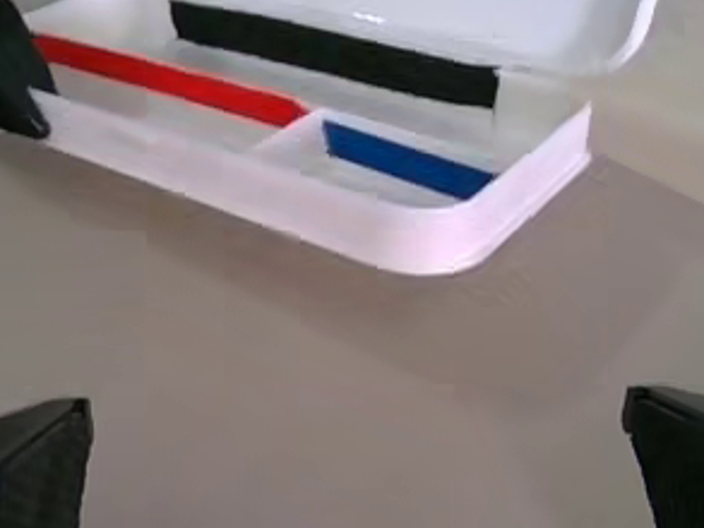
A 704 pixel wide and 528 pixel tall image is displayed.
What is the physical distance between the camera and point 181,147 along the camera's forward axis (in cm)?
27.8

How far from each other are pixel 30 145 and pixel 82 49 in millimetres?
54

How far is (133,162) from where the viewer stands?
28.9cm

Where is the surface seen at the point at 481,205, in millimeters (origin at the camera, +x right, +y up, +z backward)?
(35, 16, -269)

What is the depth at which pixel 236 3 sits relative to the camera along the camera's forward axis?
1.228 ft

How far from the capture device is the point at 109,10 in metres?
0.393

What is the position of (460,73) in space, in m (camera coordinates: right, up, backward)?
(0.038, 0.068, -0.350)

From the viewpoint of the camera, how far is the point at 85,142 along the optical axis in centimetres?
29.6

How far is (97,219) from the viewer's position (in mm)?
299

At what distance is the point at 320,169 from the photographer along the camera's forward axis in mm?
325

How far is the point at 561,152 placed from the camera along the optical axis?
320mm

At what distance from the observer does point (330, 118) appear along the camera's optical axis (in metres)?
0.339

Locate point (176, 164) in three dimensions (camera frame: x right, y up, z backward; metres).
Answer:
(-0.052, 0.029, -0.281)
